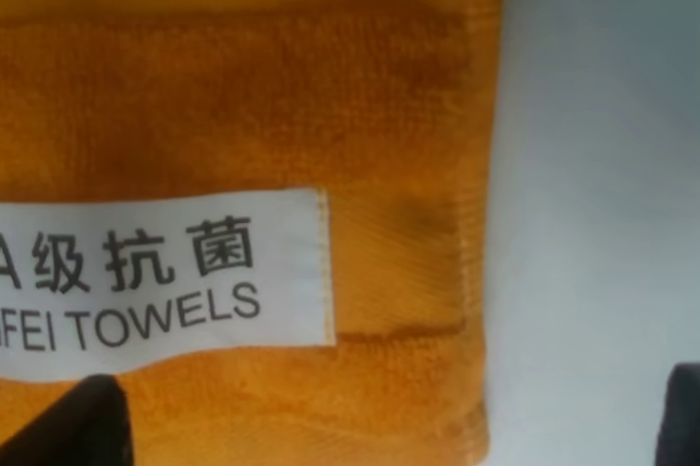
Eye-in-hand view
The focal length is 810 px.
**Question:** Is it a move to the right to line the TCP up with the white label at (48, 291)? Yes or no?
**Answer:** No.

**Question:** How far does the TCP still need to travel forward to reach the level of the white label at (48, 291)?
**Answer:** Close to 1.7 cm.

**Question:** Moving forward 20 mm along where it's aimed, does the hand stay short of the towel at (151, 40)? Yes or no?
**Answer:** Yes.

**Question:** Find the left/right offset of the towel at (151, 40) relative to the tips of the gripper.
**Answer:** Close to 3.8 cm left.

